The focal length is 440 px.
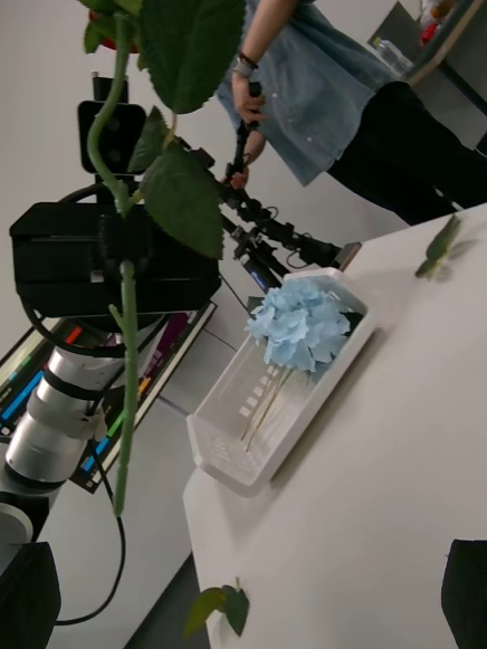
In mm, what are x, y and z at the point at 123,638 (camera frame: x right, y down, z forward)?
(-716, 1873, 2529)

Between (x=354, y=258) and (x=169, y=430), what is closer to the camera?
(x=354, y=258)

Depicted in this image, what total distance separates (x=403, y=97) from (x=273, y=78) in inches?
16.49

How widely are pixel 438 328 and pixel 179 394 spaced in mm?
2011

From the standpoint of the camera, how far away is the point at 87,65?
217.8 centimetres

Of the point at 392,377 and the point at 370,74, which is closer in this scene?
the point at 392,377

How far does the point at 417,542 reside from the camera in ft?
1.254

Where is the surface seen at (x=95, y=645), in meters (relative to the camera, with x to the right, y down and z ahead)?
(-0.868, 1.882, 2.485)

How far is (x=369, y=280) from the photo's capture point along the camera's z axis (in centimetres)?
84.7

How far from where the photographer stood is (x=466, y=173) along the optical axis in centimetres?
142.7

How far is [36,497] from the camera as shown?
431 millimetres

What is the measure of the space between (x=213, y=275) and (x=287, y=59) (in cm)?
137.7

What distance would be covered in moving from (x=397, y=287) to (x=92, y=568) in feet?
8.198

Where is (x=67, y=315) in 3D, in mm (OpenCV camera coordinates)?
(-100, -5, 247)

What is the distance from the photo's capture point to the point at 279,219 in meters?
2.499

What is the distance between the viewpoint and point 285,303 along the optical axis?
2.224 ft

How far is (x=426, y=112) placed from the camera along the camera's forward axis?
1.393 m

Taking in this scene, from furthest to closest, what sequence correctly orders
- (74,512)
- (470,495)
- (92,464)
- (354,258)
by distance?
(74,512) → (92,464) → (354,258) → (470,495)

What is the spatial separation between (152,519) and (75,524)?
1.386ft

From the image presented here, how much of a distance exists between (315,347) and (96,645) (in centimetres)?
278.2

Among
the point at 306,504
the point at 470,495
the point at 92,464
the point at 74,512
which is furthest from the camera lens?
the point at 74,512

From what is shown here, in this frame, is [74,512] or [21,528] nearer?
[21,528]

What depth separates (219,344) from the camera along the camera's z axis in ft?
8.104
